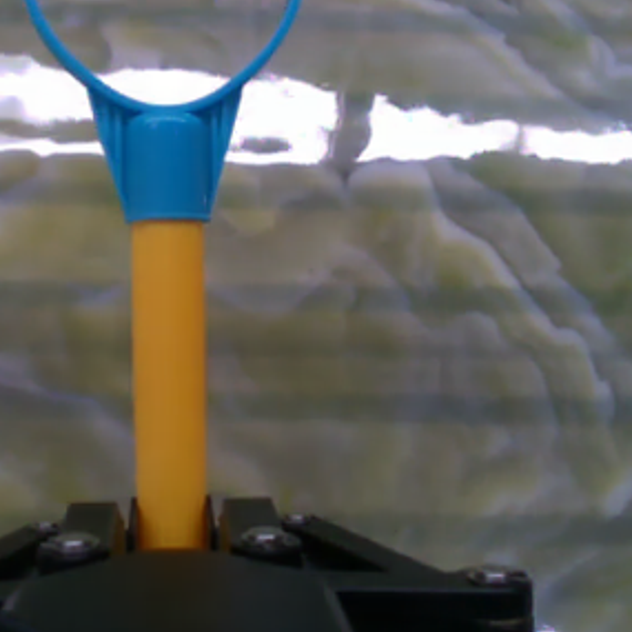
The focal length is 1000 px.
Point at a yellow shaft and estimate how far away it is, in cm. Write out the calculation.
Pixel: (169, 249)
Endpoints: (133, 386), (204, 385)
Apparent size = √((204 - 133)² + (386 - 385)²) = 71 px
True size ≈ 1.1 cm
Depth = focal length × true size / apparent size = 1000 × 1.1 / 71 = 15.5 cm
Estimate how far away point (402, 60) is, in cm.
39.9
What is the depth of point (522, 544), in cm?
32.8
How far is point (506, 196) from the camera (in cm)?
37.8
